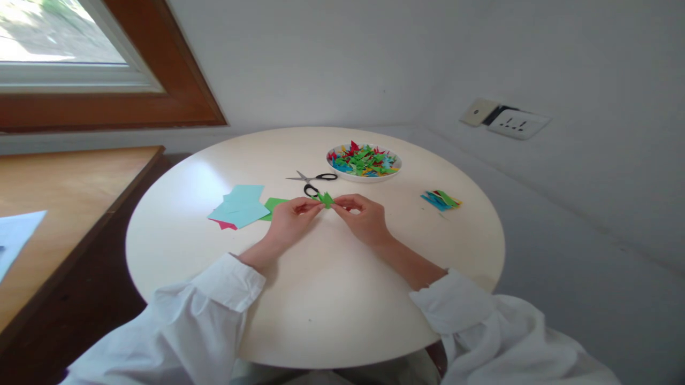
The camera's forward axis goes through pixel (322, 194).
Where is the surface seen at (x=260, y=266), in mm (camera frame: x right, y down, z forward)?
(-82, 127, 228)

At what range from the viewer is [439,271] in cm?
22.7

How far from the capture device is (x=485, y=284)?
25.7cm

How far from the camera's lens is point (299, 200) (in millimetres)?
276

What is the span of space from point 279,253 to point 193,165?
0.433 meters

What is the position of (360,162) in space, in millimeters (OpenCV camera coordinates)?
(91, -100, 411)

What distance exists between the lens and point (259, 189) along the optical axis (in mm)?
400

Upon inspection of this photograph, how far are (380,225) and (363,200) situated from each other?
0.056 m

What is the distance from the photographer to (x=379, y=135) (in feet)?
2.145

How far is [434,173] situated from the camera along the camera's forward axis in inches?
18.09

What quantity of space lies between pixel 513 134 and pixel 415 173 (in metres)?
0.343

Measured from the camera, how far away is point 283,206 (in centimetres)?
26.0

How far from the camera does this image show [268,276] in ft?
0.782

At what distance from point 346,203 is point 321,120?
657 millimetres

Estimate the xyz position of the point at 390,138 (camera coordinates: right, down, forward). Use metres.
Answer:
(0.255, -0.274, 0.636)

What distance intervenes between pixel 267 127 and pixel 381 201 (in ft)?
2.248

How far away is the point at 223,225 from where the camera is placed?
324 mm

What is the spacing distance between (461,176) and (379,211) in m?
0.360
